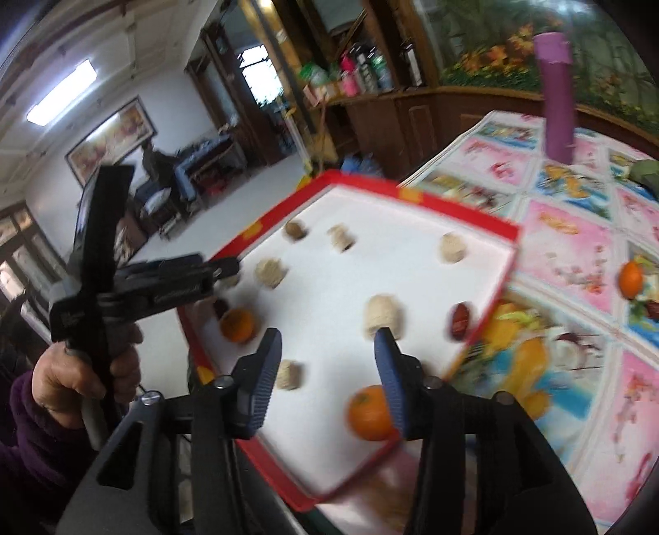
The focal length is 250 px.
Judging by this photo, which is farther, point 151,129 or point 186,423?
point 151,129

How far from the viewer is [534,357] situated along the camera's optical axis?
0.125 meters

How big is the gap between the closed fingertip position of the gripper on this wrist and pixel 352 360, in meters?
0.054

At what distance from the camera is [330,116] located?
5.796ft

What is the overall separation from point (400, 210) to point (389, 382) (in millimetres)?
220

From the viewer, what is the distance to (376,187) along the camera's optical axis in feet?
0.939

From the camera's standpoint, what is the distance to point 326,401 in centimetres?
15.7

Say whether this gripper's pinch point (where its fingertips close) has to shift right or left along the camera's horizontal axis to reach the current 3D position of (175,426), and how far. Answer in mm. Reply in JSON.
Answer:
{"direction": "left", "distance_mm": 52}

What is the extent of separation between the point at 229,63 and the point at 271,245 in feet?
12.305

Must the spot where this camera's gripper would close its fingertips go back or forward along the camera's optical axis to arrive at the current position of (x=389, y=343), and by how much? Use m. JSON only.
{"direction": "back", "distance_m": 0.026}

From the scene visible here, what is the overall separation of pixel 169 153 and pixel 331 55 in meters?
3.676

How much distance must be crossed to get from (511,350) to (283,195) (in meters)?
2.549

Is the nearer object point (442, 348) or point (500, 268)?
point (442, 348)

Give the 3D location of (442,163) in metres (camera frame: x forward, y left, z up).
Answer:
(0.325, -0.173, 0.162)

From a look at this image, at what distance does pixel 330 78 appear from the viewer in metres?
1.492

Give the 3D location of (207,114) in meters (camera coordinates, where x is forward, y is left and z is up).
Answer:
(3.808, 2.282, 3.037)

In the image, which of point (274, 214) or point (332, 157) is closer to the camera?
point (274, 214)

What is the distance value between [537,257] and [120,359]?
14.20 inches

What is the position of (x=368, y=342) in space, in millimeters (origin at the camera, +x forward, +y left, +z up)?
(179, -31, -52)

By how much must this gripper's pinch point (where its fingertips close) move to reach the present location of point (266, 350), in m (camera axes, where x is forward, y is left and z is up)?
(-0.029, 0.026, 0.003)

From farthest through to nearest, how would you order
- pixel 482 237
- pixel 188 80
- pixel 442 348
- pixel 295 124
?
pixel 188 80
pixel 295 124
pixel 482 237
pixel 442 348

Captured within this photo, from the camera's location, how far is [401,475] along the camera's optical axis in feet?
0.359

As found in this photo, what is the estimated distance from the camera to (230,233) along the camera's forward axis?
7.516 feet

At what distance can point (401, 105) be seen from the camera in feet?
3.792

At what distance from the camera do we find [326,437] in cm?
14.0

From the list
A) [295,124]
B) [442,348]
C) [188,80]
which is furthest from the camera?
[188,80]

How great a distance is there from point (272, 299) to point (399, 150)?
1488 mm
